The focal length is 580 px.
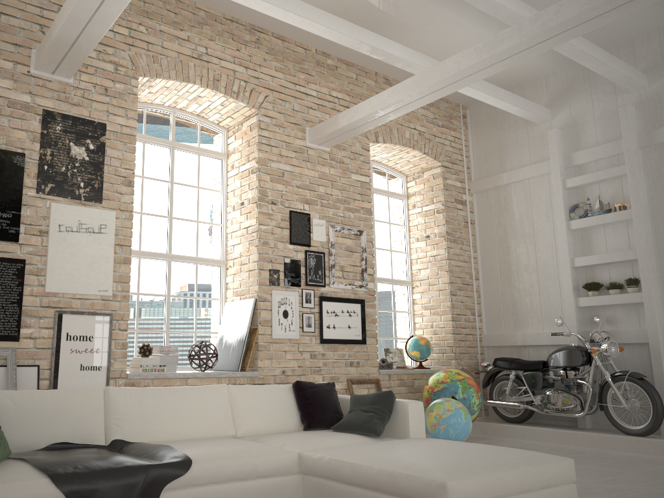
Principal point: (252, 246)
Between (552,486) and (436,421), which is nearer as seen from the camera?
(552,486)

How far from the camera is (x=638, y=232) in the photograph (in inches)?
258

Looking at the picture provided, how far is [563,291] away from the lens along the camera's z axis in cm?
734

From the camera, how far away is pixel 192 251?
655 cm

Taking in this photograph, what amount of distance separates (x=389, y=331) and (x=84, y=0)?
5.87 metres

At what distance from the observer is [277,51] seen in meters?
6.84

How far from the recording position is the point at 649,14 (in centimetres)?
650

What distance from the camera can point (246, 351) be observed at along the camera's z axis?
602 cm

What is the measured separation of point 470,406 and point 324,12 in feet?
14.7

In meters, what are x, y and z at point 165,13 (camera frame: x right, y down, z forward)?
(-0.91, -2.43, 6.03)

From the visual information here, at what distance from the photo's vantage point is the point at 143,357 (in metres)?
5.48

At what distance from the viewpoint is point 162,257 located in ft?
20.6

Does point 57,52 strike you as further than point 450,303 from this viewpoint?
No

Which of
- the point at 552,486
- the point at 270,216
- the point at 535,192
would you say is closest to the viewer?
the point at 552,486

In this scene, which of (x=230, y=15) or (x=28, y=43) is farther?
(x=230, y=15)

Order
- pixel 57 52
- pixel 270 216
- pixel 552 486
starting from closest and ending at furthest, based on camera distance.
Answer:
pixel 552 486, pixel 57 52, pixel 270 216

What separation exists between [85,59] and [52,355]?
99.7 inches

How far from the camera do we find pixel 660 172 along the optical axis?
658 centimetres

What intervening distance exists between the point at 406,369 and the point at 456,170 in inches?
123

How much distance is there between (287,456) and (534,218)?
5822 millimetres

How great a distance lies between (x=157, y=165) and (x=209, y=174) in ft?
2.19

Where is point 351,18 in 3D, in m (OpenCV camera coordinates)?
(1.13, -2.59, 6.58)

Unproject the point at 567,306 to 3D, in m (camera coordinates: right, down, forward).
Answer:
(3.88, 0.74, 7.12)
